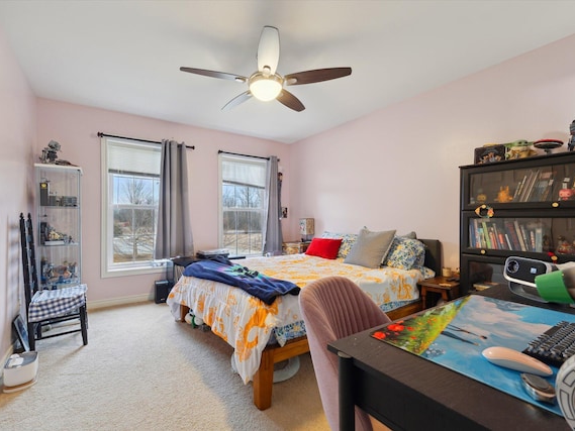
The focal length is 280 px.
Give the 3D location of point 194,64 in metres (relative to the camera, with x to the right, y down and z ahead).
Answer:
(-0.90, -1.45, 2.61)

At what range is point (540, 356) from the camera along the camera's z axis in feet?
2.56

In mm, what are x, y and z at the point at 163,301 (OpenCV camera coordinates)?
(-1744, 1201, 3775)

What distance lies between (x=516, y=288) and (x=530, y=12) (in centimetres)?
210

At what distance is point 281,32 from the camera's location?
221 centimetres

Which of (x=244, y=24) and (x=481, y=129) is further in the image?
(x=481, y=129)

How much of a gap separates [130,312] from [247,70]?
10.4ft

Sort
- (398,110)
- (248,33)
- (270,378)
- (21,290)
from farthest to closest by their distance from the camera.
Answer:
(398,110)
(21,290)
(248,33)
(270,378)

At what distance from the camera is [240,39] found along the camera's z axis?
7.45ft

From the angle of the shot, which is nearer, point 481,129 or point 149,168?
point 481,129

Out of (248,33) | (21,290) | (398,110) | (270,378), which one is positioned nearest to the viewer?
(270,378)

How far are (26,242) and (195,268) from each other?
153 cm

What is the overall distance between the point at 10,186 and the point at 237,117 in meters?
2.63

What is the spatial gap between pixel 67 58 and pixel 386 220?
3.91 m

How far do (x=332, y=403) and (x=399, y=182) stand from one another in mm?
3115

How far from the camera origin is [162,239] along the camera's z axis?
3854mm

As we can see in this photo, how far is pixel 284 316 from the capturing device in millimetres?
1890

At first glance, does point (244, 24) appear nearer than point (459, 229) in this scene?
Yes

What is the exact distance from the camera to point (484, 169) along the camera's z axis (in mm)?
2542

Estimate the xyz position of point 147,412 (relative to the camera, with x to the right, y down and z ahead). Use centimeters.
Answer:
(-88, 124, 169)

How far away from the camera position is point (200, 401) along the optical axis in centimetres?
181

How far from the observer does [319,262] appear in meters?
3.41

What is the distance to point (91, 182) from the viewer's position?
3.52 meters
